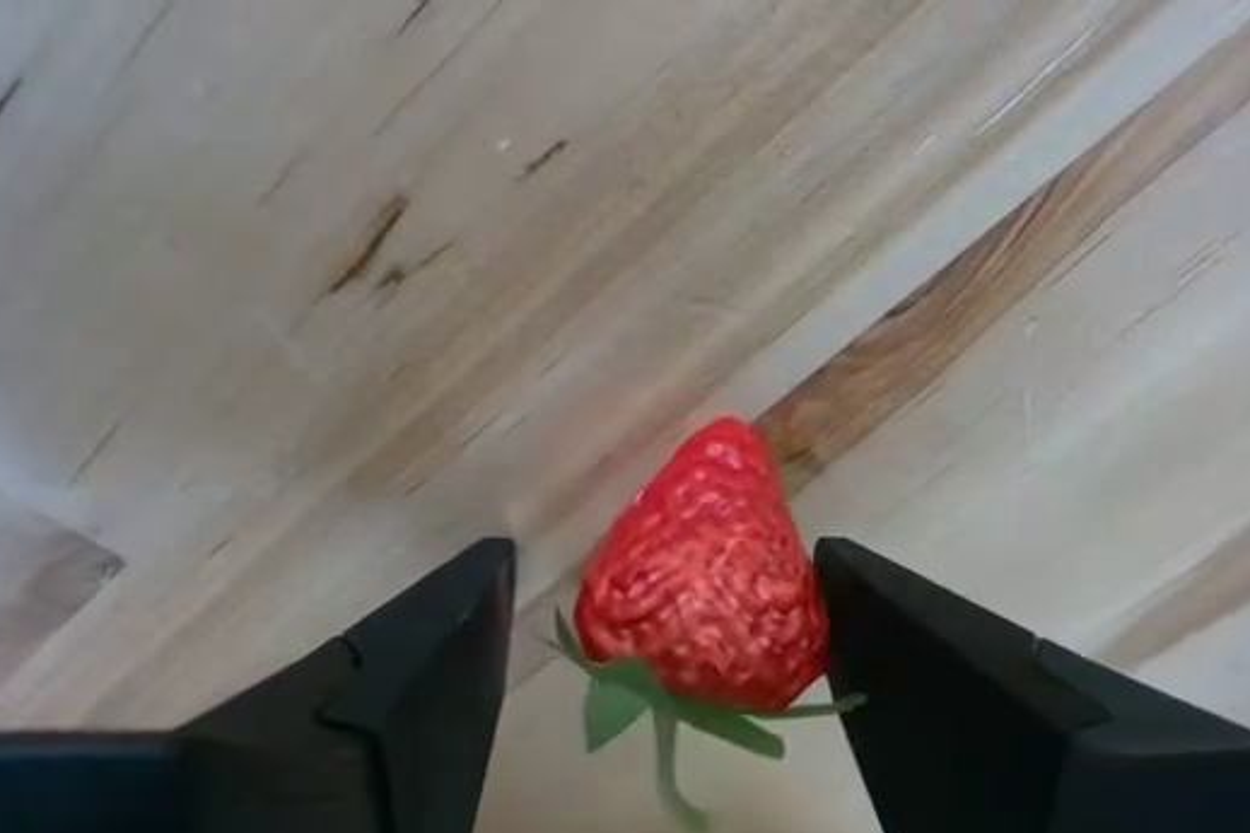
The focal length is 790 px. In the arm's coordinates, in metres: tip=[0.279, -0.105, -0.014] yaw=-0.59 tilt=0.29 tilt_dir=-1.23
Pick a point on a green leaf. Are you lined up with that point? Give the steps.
Green leaf: at (691, 819)
Going straight down, the gripper lands at: (676, 579)
Offset right in the image ~ 0.008 m
Offset up in the image ~ -0.067 m
Image right, in the arm's axes = (cos(yaw), sin(yaw)) = (cos(-0.59), sin(-0.59)) = (0.831, -0.556)
Image up, in the arm's axes = (-sin(yaw), cos(yaw)) = (0.556, 0.831)
Move = offset right * image right + offset up * image up = 0.008 * (0.831, -0.556) + (-0.067) * (0.556, 0.831) = (-0.031, -0.060) m
Goal = tip + move = (0.279, -0.105) + (-0.031, -0.060) = (0.248, -0.165) m
Distance to move = sqrt((-0.031)**2 + (-0.060)**2) = 0.068 m
Lined up (within 0.02 m)? 0.068 >= 0.02, so no
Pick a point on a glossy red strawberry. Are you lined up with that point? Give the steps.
Glossy red strawberry: at (698, 602)
Going straight down, the gripper lands at: (676, 579)
Offset right in the image ~ -0.004 m
Offset up in the image ~ 0.012 m (measured in the arm's xy plane; from this camera angle, the point appears below the landing spot)
Image right, in the arm's axes = (cos(yaw), sin(yaw)) = (cos(-0.59), sin(-0.59)) = (0.831, -0.556)
Image up, in the arm's axes = (-sin(yaw), cos(yaw)) = (0.556, 0.831)
Move = offset right * image right + offset up * image up = -0.004 * (0.831, -0.556) + 0.012 * (0.556, 0.831) = (0.003, 0.012) m
Goal = tip + move = (0.279, -0.105) + (0.003, 0.012) = (0.282, -0.093) m
Distance to move = sqrt(0.003**2 + 0.012**2) = 0.012 m
Lined up (within 0.02 m)? 0.012 < 0.02, so yes
